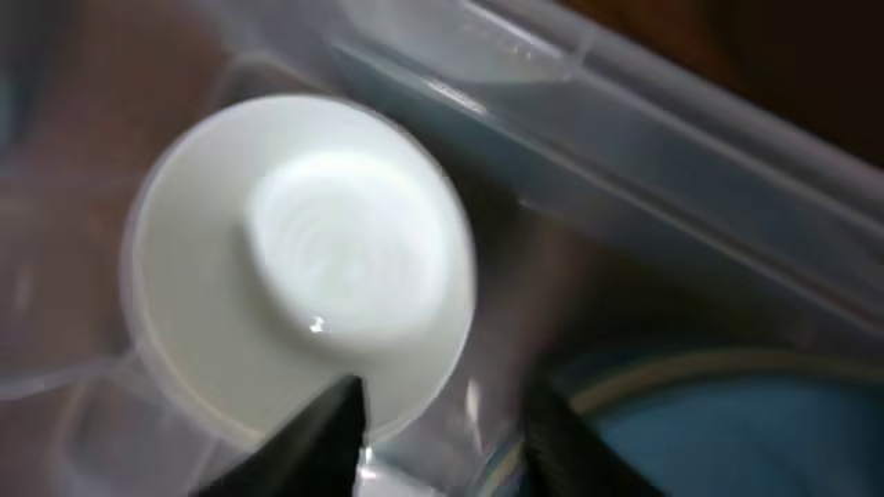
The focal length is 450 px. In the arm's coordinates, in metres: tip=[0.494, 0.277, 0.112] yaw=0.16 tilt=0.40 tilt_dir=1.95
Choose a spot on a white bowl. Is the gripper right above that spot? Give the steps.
White bowl: at (223, 308)
Going straight down, the gripper lands at: (461, 312)
Offset right in the picture ~ -0.094 m
Offset up in the picture ~ 0.007 m
Picture right, in the arm's axes = (cos(yaw), sin(yaw)) = (cos(0.16), sin(0.16)) = (0.987, 0.159)
Picture up, in the arm's axes = (-sin(yaw), cos(yaw)) = (-0.159, 0.987)
Move = offset right * picture right + offset up * picture up = -0.094 * (0.987, 0.159) + 0.007 * (-0.159, 0.987) = (-0.094, -0.008) m
New position = tip + move = (0.494, 0.277) + (-0.094, -0.008) = (0.400, 0.269) m
Length of the move = sqrt((-0.094)**2 + (-0.008)**2) = 0.094 m
Lined up (within 0.02 m)? 0.094 >= 0.02, so no
